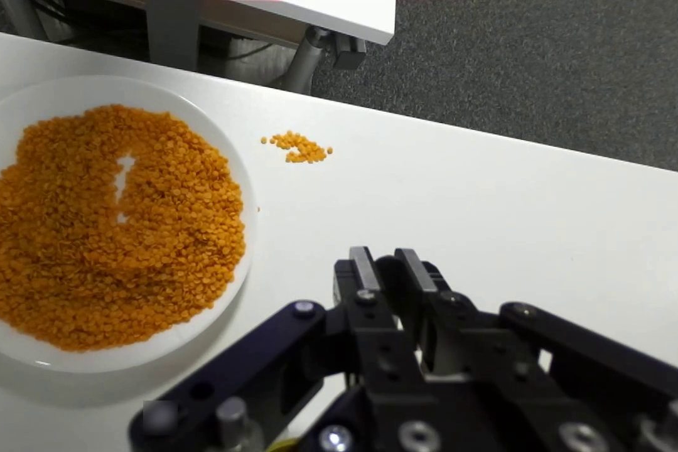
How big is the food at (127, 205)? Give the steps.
Real size: about 15.3 cm
Edges: (25, 333), (189, 130)
Apparent size = sqrt((189 - 25)^2 + (333 - 130)^2) = 261 px
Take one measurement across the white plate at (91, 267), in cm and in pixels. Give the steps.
Real size: about 18.4 cm
Edges: (91, 76), (91, 372)
Apparent size = 372 - 76 = 296 px
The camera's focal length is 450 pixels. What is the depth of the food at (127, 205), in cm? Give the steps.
Distance = focal length * real size / apparent size = 450 * 15.3 / 261 = 26.4 cm
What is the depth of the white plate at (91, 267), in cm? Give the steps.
Distance = focal length * real size / apparent size = 450 * 18.4 / 296 = 28.0 cm
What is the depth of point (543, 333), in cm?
11.4
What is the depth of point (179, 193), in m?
0.278
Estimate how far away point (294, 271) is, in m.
0.320
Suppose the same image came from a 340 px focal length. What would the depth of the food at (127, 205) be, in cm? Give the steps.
Distance = focal length * real size / apparent size = 340 * 15.3 / 261 = 19.9 cm
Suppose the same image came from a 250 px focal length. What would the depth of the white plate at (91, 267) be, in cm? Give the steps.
Distance = focal length * real size / apparent size = 250 * 18.4 / 296 = 15.5 cm
